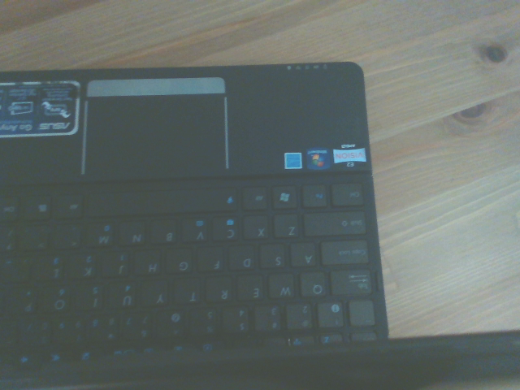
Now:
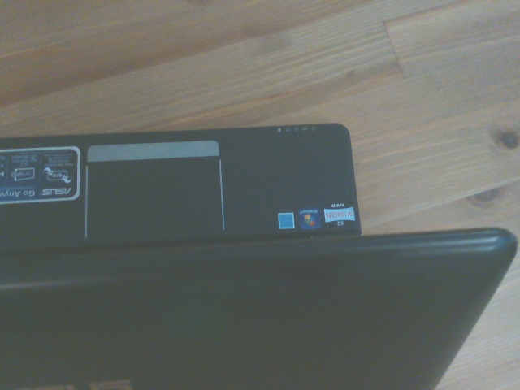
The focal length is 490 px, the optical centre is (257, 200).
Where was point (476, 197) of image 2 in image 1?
[462, 114]
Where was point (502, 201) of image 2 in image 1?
[490, 117]
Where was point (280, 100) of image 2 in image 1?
[253, 24]
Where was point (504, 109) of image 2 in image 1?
[488, 22]
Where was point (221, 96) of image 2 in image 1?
[191, 23]
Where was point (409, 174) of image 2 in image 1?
[391, 94]
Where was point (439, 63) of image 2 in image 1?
out of view
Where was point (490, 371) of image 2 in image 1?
[484, 291]
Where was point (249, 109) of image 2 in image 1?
[221, 35]
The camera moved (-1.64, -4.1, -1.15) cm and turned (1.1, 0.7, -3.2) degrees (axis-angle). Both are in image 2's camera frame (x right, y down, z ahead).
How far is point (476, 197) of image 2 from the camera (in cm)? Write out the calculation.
Match in image 1: (462, 114)
Lens distortion: small
Without the rotation = (462, 114) rotated by (-1.1, -0.7, 3.2) degrees = (459, 135)
Parallax in y = 135 − 197 = -62 px
Pixels from centre = 135 − 200 = -65 px
Depth = (focal length × move down − pixels from centre × move ahead) / parallax = (490 × (-4.1) − (-65) × (-1.15)) / (-62) = (-2009 − 74.75) / (-62) = -2083.75 / (-62) = 33.6 cm
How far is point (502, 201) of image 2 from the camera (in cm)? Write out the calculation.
Match in image 1: (490, 117)
Lens distortion: small
Without the rotation = (490, 117) rotated by (-1.1, -0.7, 3.2) degrees = (486, 140)
Parallax in y = 140 − 201 = -61 px
Pixels from centre = 140 − 200 = -60 px
Depth = (focal length × move down − pixels from centre × move ahead) / parallax = (490 × (-4.1) − (-60) × (-1.15)) / (-61) = (-2009 − 69) / (-61) = -2078 / (-61) = 34.1 cm
